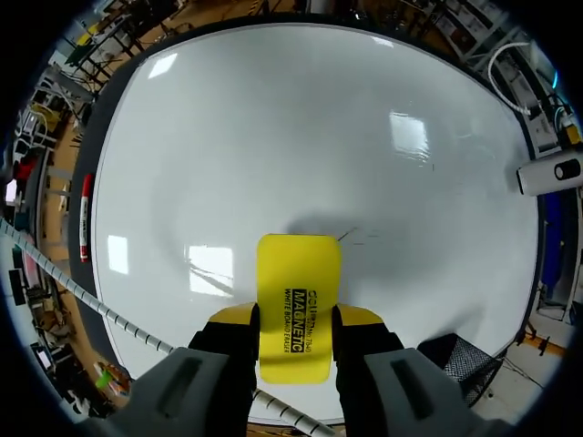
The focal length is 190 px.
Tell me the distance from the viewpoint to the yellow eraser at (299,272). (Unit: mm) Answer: Around 99 mm
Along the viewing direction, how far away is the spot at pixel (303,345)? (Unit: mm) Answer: Around 92 mm
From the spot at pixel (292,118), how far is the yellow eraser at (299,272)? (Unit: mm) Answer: Around 142 mm
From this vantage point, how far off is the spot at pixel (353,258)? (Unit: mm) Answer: Around 160 mm
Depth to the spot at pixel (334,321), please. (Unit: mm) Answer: Around 89 mm
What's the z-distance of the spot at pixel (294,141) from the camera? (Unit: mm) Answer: Around 164 mm
